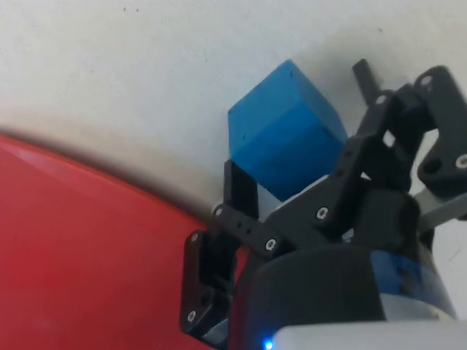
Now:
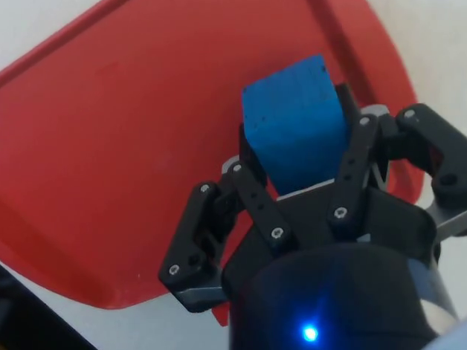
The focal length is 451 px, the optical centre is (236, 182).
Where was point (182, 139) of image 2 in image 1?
[48, 303]
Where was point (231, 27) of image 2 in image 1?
[24, 216]
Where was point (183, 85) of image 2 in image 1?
[18, 267]
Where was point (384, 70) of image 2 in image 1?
[161, 220]
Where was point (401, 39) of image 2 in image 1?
[178, 176]
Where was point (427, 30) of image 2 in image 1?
[195, 162]
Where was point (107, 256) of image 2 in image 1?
out of view
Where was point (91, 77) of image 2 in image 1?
out of view
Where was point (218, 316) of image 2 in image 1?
out of view
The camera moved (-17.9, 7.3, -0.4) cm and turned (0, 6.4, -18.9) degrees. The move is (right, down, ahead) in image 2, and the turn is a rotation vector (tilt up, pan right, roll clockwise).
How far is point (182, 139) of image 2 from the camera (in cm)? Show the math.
In image 1: (48, 303)
Lens distortion: small
Corrected for the turn = (48, 303) rotated by (0, -6.4, 18.9) degrees = (-45, 230)
Parallax in x = -45 - 182 = -227 px
Pixels from centre = -45 - 236 = -281 px
Depth = (focal length · move right - pixels from centre · move ahead) / parallax = (451 · (-17.9) - (-281) · (-0.4)) / (-227) = (-8072.9 - 112.4) / (-227) = -8185.3 / (-227) = 36.1 cm
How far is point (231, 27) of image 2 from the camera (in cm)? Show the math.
In image 1: (24, 216)
Lens distortion: small
Corrected for the turn = (24, 216) rotated by (0, -6.4, 18.9) degrees = (-40, 135)
Parallax in x = -40 - 231 = -271 px
Pixels from centre = -40 - 236 = -276 px
Depth = (focal length · move right - pixels from centre · move ahead) / parallax = (451 · (-17.9) - (-276) · (-0.4)) / (-271) = (-8072.9 - 110.4) / (-271) = -8183.3 / (-271) = 30.2 cm
